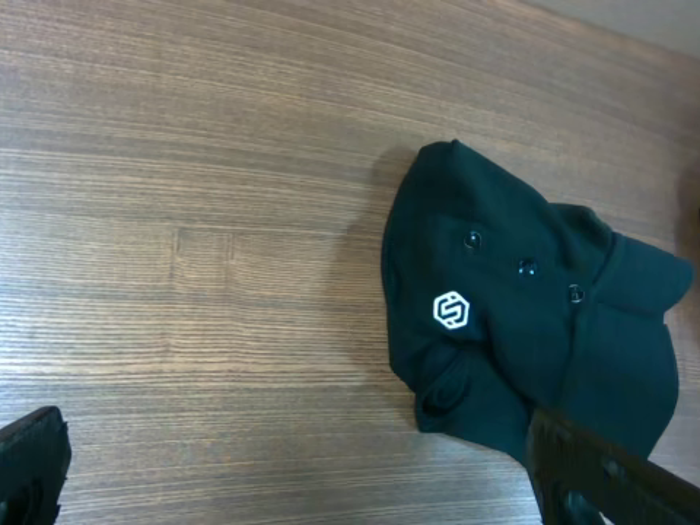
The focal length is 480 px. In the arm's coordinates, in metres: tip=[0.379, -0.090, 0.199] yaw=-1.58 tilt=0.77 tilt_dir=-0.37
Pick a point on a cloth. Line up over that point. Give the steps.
Cloth: pixel (528, 296)
Spot straight below the gripper: (185, 401)
Offset right in the image ≈ 0.207 m
Offset up in the image ≈ 0.068 m
Image right, in the arm's axes = (cos(yaw), sin(yaw)) = (cos(-1.58), sin(-1.58)) = (-0.009, -1.000)
Image up, in the arm's axes = (-sin(yaw), cos(yaw)) = (1.000, -0.009)
Move = offset right × image right + offset up × image up = 0.207 × (-0.009, -1.000) + 0.068 × (1.000, -0.009) = (0.066, -0.208) m
New position = tip + move = (0.379, -0.090) + (0.066, -0.208) = (0.445, -0.298) m
Distance to move = √(0.066² + (-0.208)²) = 0.218 m
Already lined up (within 0.02 m)? 0.218 ≥ 0.02, so no
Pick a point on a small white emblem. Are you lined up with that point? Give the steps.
Small white emblem: pixel (451, 306)
Spot straight below the gripper: (185, 401)
Offset right in the image ≈ 0.159 m
Offset up in the image ≈ 0.061 m
Image right, in the arm's axes = (cos(yaw), sin(yaw)) = (cos(-1.58), sin(-1.58)) = (-0.009, -1.000)
Image up, in the arm's axes = (-sin(yaw), cos(yaw)) = (1.000, -0.009)
Move = offset right × image right + offset up × image up = 0.159 × (-0.009, -1.000) + 0.061 × (1.000, -0.009) = (0.060, -0.160) m
New position = tip + move = (0.379, -0.090) + (0.060, -0.160) = (0.439, -0.250) m
Distance to move = √(0.060² + (-0.160)²) = 0.171 m
Lined up (within 0.02 m)? 0.171 ≥ 0.02, so no
